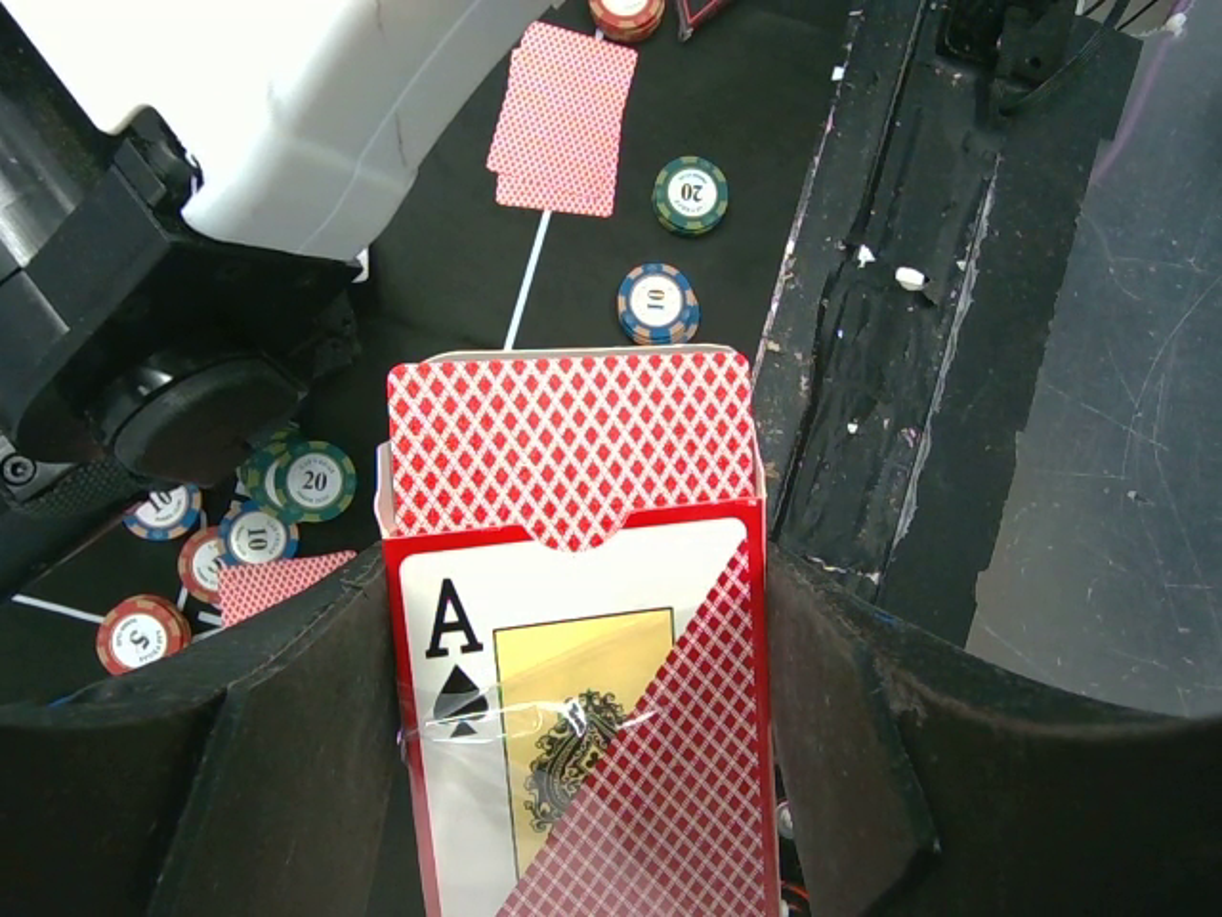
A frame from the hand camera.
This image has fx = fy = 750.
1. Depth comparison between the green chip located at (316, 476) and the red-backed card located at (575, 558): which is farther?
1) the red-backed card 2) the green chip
2)
